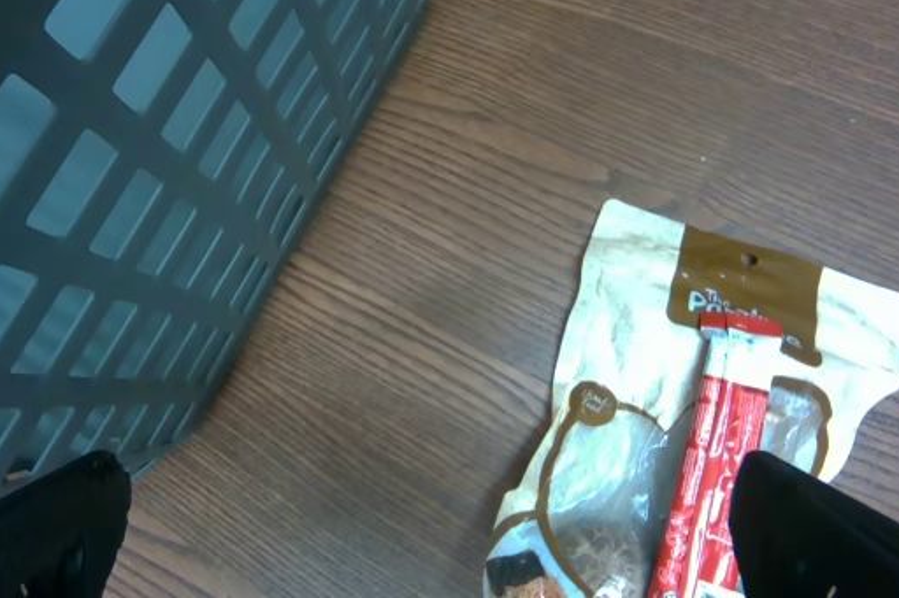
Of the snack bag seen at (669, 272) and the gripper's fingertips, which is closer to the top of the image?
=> the snack bag seen at (669, 272)
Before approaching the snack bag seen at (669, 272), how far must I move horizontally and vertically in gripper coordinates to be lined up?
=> 128mm right / 50mm down
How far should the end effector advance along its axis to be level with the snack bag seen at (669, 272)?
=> 194mm
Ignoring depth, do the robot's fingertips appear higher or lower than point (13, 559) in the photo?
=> higher
